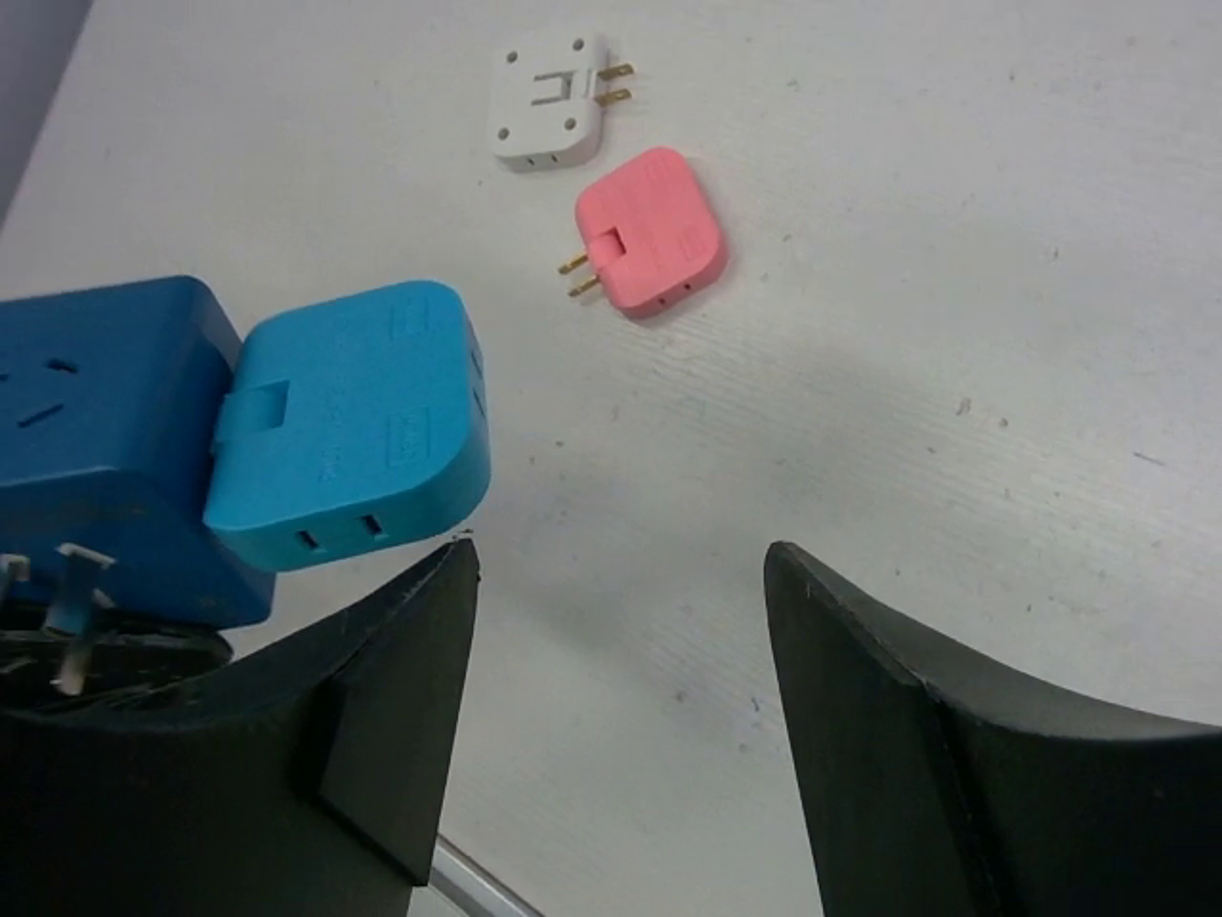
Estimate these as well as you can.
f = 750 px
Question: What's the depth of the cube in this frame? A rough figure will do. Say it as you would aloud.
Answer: thirty-two centimetres

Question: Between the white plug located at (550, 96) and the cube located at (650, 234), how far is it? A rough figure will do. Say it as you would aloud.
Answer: nine centimetres

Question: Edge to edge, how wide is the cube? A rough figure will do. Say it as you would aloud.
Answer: six centimetres

